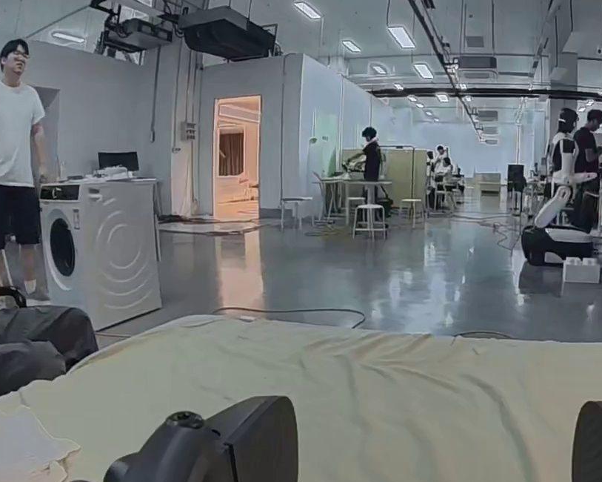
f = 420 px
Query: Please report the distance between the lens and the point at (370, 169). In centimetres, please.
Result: ~658 centimetres
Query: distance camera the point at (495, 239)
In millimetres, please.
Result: ~4914 millimetres
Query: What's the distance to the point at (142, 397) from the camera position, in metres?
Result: ~0.75 metres
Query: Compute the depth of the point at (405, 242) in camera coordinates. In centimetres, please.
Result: ~501 centimetres
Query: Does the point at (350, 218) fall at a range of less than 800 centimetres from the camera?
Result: yep
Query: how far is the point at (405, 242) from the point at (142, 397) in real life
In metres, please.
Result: ~4.55 metres
